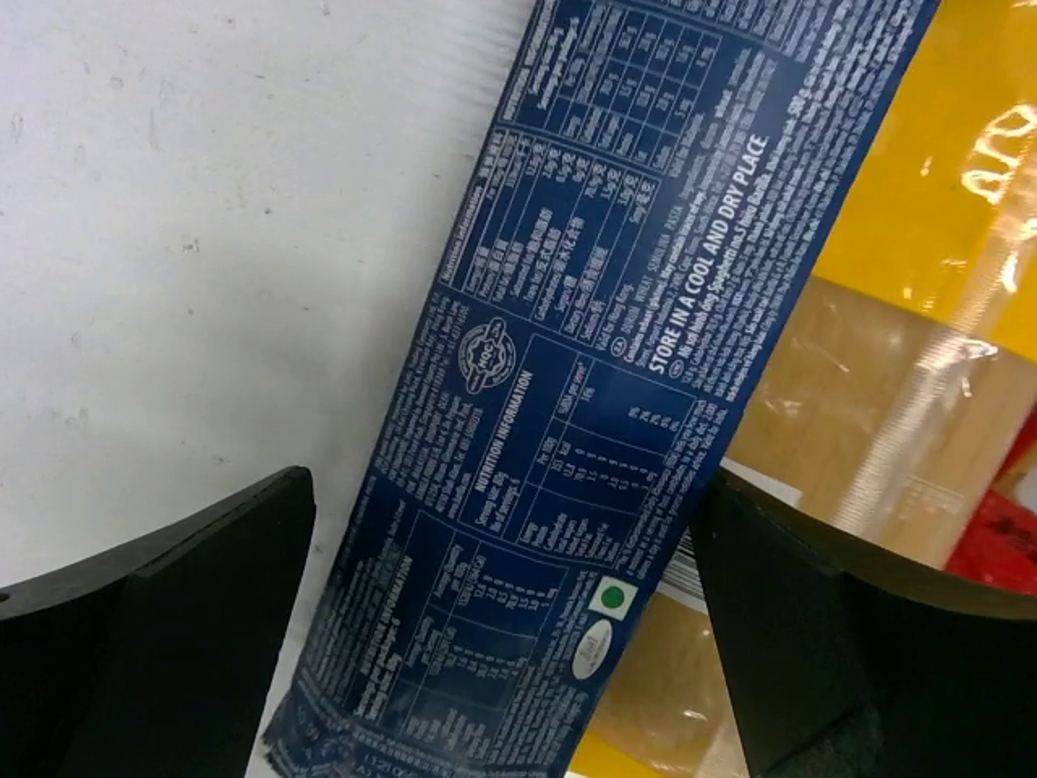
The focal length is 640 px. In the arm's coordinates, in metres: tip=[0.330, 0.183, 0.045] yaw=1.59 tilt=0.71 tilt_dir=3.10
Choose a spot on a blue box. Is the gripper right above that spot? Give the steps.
Blue box: at (567, 422)
Spot straight below the gripper: (499, 476)
Offset right in the image ≈ 0.012 m
Offset up in the image ≈ 0.019 m
Image right, in the arm's axes = (cos(yaw), sin(yaw)) = (cos(1.59), sin(1.59)) = (-0.019, 1.000)
Image up, in the arm's axes = (-sin(yaw), cos(yaw)) = (-1.000, -0.019)
Move = offset right × image right + offset up × image up = 0.012 × (-0.019, 1.000) + 0.019 × (-1.000, -0.019) = (-0.019, 0.012) m
Target = tip + move = (0.330, 0.183) + (-0.019, 0.012) = (0.311, 0.195) m
Length of the move = √((-0.019)² + 0.012²) = 0.022 m
Lined up (within 0.02 m)? 0.022 ≥ 0.02, so no
